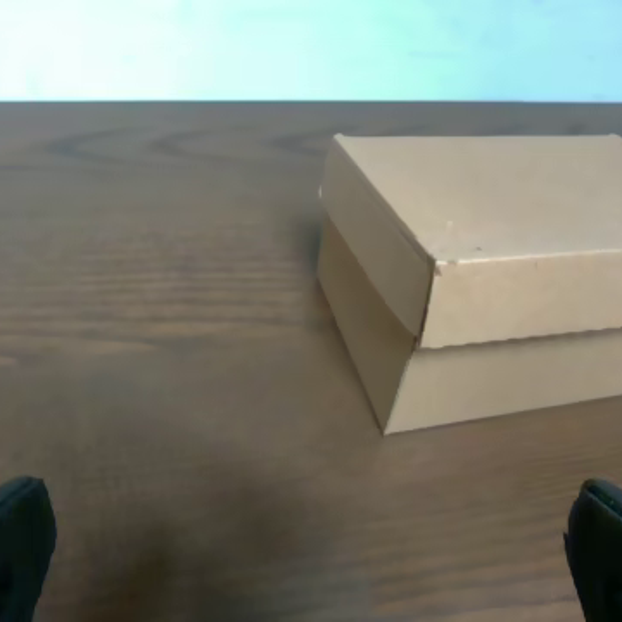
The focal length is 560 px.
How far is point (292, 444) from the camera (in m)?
0.28
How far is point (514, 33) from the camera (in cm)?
62.4
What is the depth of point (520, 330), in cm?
24.5
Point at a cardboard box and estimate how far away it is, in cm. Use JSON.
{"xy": [541, 266], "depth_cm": 22.7}
